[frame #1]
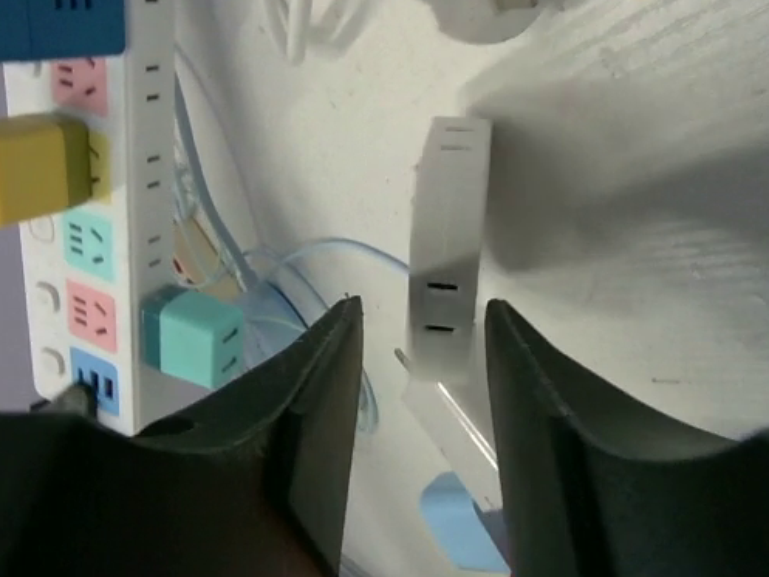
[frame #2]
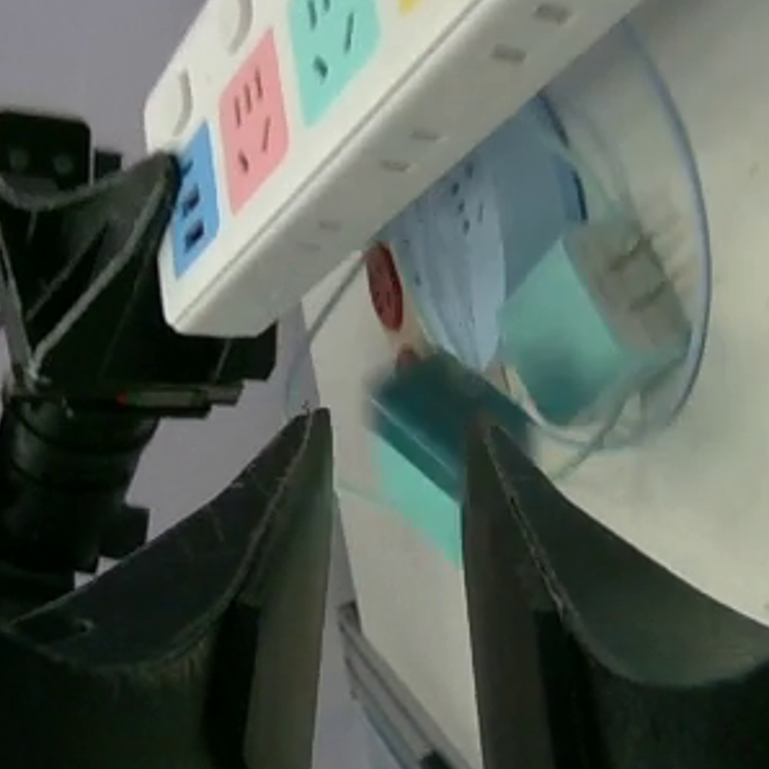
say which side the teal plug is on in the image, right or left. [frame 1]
left
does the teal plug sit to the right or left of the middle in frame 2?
right
